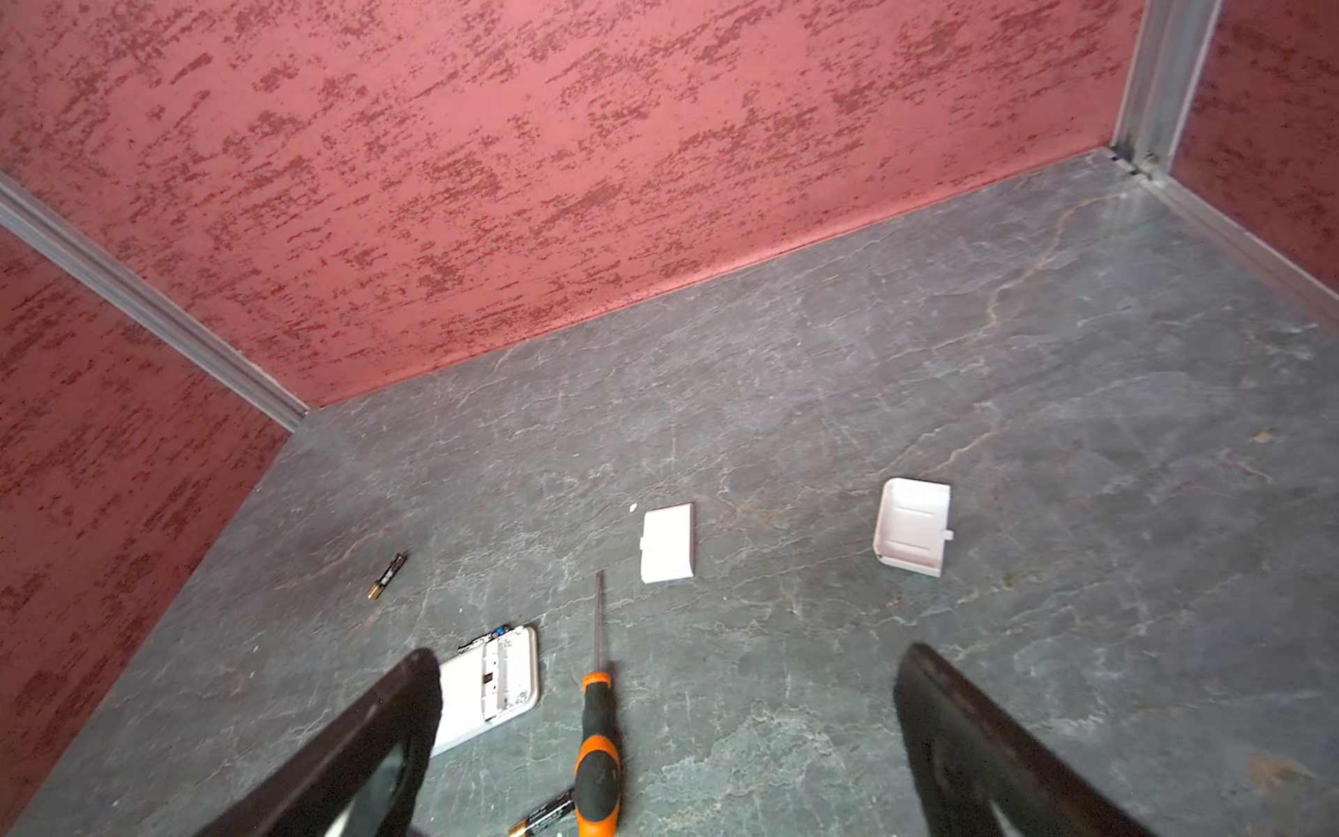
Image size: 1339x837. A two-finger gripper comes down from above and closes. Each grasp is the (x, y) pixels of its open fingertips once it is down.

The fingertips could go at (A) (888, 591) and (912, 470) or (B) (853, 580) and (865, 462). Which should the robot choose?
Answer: A

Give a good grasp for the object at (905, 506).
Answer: [[888, 593], [918, 469]]

